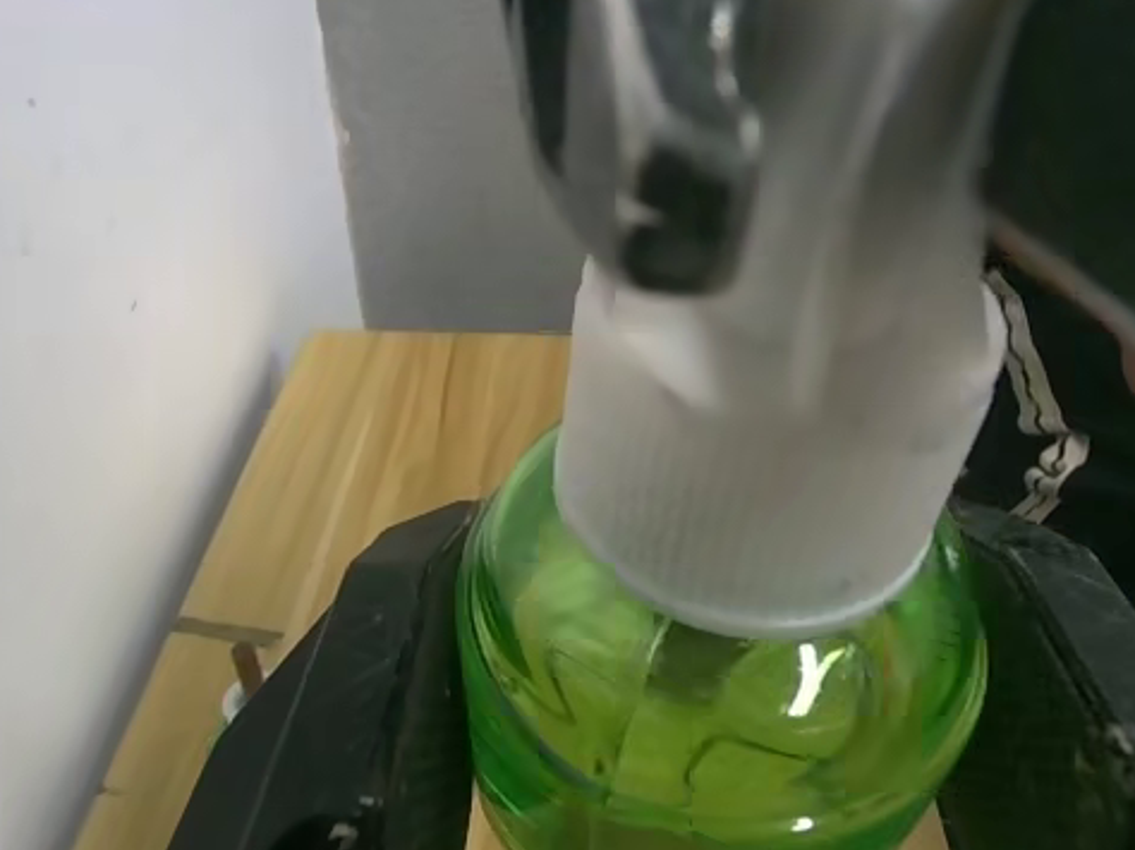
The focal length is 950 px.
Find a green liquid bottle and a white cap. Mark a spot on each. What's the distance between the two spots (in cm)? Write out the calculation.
Green liquid bottle: at (698, 788), depth ≈ 6.4 cm
White cap: at (767, 436), depth ≈ 5.3 cm
Offset in the image plane ≈ 2.4 cm
Depth offset = 6.4 - 5.3 = 1.1 cm
Total distance = √(offset in the image plane² + depth offset²) = √(2.4² + 1.1²) = 2.6 cm
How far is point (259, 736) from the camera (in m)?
0.062
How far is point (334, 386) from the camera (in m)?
0.542
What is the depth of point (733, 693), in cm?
6.3
